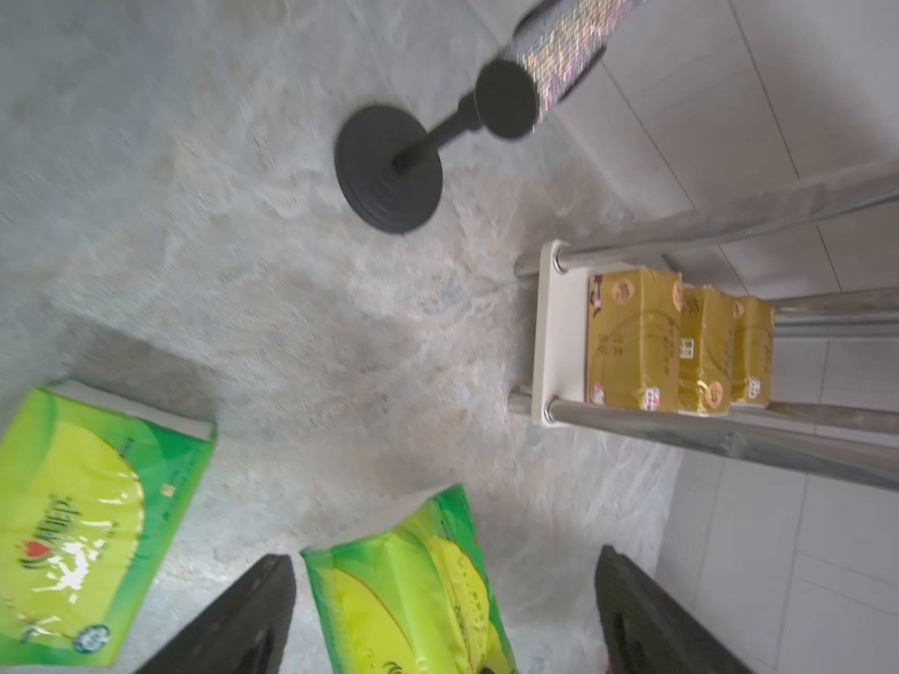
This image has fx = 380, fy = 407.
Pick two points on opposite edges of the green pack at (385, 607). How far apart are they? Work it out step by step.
Physical size: about 8.8 cm
Opposite edges: (322, 626), (487, 577)
Size in the image = sqrt((487 - 322)^2 + (626 - 577)^2) = 172 px
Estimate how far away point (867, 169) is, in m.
0.264
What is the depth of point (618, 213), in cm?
58.3
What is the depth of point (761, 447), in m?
0.286
